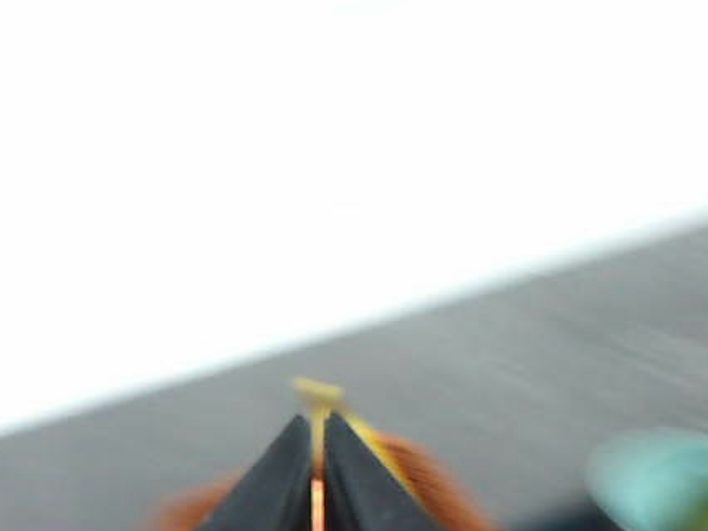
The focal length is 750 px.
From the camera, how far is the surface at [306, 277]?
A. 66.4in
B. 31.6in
B. 31.6in
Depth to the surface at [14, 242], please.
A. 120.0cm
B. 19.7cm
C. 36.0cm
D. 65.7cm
D. 65.7cm
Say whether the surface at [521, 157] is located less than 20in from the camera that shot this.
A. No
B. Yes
A. No
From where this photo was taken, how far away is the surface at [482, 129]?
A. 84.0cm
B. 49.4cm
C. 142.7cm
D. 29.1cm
A. 84.0cm
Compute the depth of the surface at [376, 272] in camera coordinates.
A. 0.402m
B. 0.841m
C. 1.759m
B. 0.841m
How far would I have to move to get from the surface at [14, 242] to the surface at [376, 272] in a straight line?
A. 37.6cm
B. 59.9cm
A. 37.6cm
